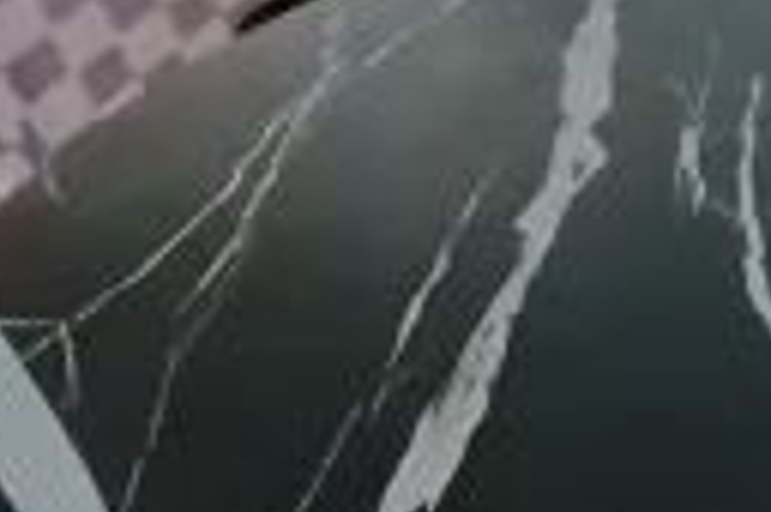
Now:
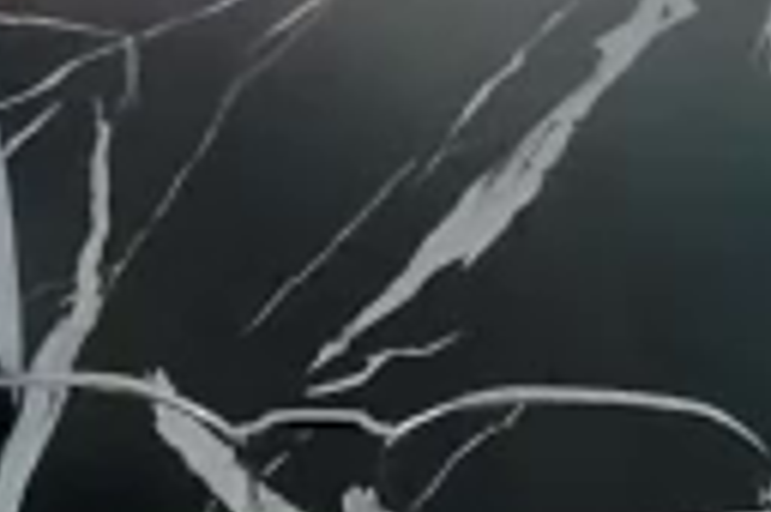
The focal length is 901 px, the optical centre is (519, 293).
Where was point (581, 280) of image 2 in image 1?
[553, 488]
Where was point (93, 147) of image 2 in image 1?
hidden
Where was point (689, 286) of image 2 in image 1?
[656, 475]
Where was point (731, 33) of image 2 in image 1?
[648, 173]
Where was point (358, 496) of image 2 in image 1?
out of view
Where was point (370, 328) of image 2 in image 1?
out of view
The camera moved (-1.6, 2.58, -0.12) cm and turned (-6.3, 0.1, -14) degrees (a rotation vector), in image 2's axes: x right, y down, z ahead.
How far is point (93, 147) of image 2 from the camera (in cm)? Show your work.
In image 1: hidden, so can't triangulate
Depth by eye ≈ 22.6 cm
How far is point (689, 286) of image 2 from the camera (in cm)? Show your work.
In image 1: (656, 475)
Lens distortion: small
Corrected for the turn = (656, 475) rotated by (6.3, -0.1, 14) degrees = (617, 402)
Disparity in y = 402 − 286 = 116 px
Pixels from centre = 402 − 293 = 109 px
Depth = (focal length × move down − pixels from centre × move ahead) ÷ disparity = (901 × 2.58 − 109 × (-0.12)) ÷ 116 = (2324.58 − (-13.08)) ÷ 116 = 2337.66 ÷ 116 = 20.2 cm
